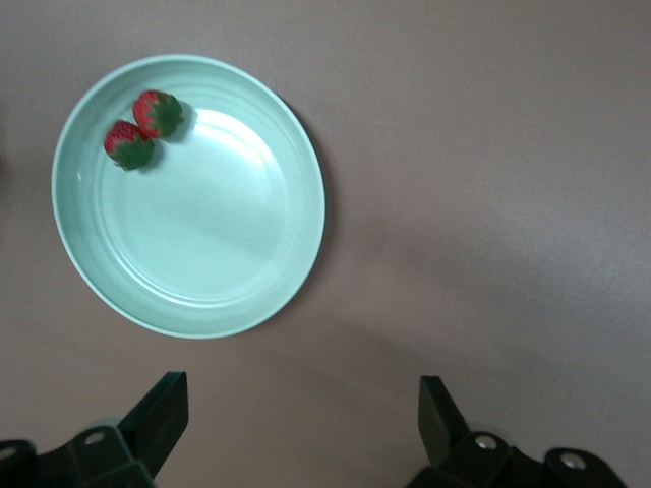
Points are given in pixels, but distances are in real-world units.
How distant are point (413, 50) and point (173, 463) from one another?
391 millimetres

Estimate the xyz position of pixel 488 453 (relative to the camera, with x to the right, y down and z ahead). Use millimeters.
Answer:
(41, 52, 99)

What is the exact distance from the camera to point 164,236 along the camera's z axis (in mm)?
304

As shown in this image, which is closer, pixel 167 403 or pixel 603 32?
pixel 167 403

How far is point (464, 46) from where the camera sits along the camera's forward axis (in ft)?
0.87

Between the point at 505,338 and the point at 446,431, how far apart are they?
0.693 feet

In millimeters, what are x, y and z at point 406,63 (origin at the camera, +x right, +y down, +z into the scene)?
(53, -127, 269)

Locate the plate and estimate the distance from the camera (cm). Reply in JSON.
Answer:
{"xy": [203, 244], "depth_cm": 30.2}

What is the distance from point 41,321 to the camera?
0.33 metres

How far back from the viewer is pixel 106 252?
0.30 meters

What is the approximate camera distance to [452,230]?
288 mm

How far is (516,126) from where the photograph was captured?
0.27 m

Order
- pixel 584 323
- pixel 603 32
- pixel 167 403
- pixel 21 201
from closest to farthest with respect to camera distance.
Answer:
pixel 167 403 < pixel 603 32 < pixel 584 323 < pixel 21 201

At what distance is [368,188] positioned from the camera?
288 mm

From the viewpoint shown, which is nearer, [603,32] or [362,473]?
[603,32]

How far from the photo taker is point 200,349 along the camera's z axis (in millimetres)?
325

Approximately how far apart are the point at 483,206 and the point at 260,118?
0.17 metres

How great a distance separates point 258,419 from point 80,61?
1.025 feet
